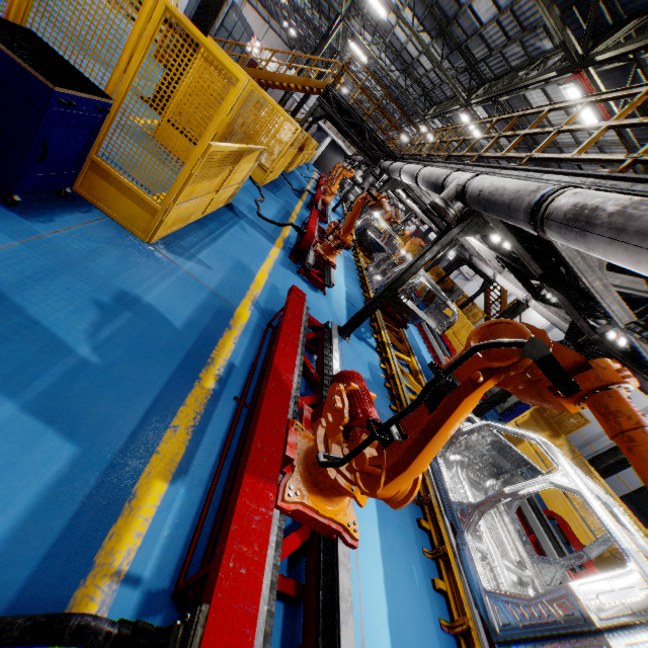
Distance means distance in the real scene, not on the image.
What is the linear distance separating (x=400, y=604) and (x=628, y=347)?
20.8 feet

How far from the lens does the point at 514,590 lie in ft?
12.0

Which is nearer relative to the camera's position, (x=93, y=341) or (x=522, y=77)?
(x=93, y=341)

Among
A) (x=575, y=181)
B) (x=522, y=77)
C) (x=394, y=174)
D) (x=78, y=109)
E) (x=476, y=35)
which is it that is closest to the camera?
(x=78, y=109)

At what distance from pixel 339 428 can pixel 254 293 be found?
11.2 ft

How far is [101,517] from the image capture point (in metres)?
1.92

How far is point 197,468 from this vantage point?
255cm

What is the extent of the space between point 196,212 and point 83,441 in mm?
4274

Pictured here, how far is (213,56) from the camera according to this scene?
3.28 m

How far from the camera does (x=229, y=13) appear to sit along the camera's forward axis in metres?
20.2

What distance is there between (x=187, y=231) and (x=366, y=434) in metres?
4.42

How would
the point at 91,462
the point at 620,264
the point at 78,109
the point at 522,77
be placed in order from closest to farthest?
1. the point at 91,462
2. the point at 620,264
3. the point at 78,109
4. the point at 522,77

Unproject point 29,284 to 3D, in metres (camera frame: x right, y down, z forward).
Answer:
(-2.39, -0.33, 2.63)

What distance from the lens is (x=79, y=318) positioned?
2734mm

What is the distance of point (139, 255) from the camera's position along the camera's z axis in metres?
3.88

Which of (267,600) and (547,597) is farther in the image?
(547,597)

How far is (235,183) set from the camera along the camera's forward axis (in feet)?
22.2

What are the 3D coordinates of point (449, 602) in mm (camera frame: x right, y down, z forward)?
(1344, 2998, 3482)

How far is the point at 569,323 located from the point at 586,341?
72cm

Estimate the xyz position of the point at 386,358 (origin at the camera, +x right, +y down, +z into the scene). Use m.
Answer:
(1.41, 0.79, 7.32)

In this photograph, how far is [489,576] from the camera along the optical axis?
373 cm

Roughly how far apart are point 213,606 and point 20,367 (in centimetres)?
195

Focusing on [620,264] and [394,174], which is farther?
[394,174]
